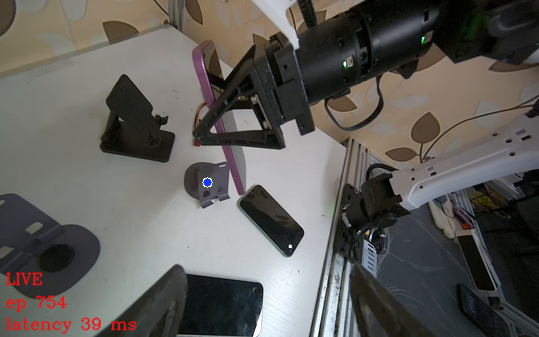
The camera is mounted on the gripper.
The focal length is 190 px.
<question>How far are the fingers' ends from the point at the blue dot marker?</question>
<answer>10.5 in</answer>
